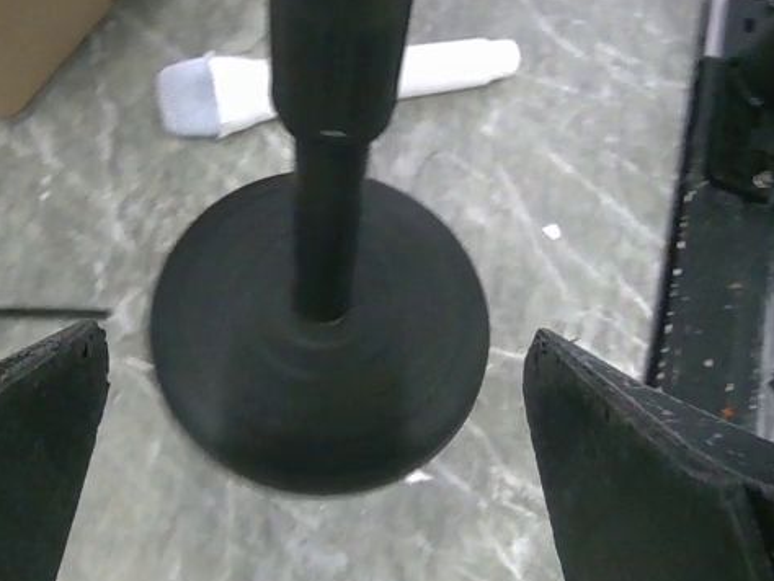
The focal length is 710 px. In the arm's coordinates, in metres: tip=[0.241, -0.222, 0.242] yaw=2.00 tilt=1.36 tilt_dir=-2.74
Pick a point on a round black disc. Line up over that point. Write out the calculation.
Round black disc: pixel (319, 407)
Spot straight below the gripper: (295, 418)
Offset right in the picture ≈ 0.006 m
Offset up in the picture ≈ 0.004 m
Picture right, in the arm's axes = (cos(yaw), sin(yaw)) = (cos(2.00), sin(2.00)) = (-0.416, 0.909)
Picture up, in the arm's axes = (-sin(yaw), cos(yaw)) = (-0.909, -0.416)
Move = offset right * picture right + offset up * picture up = 0.006 * (-0.416, 0.909) + 0.004 * (-0.909, -0.416) = (-0.006, 0.004) m
Target = tip + move = (0.241, -0.222) + (-0.006, 0.004) = (0.235, -0.218) m
Distance to move = sqrt((-0.006)^2 + 0.004^2) = 0.007 m
Lined up before the move (within 0.02 m)? 0.007 < 0.02, so yes
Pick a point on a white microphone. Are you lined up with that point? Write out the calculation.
White microphone: pixel (214, 88)
Spot straight below the gripper: (295, 418)
Offset right in the picture ≈ -0.047 m
Offset up in the picture ≈ 0.212 m
Picture right, in the arm's axes = (cos(yaw), sin(yaw)) = (cos(2.00), sin(2.00)) = (-0.416, 0.909)
Picture up, in the arm's axes = (-sin(yaw), cos(yaw)) = (-0.909, -0.416)
Move = offset right * picture right + offset up * picture up = -0.047 * (-0.416, 0.909) + 0.212 * (-0.909, -0.416) = (-0.173, -0.131) m
Target = tip + move = (0.241, -0.222) + (-0.173, -0.131) = (0.068, -0.353) m
Distance to move = sqrt((-0.173)^2 + (-0.131)^2) = 0.217 m
Lined up (within 0.02 m)? 0.217 >= 0.02, so no
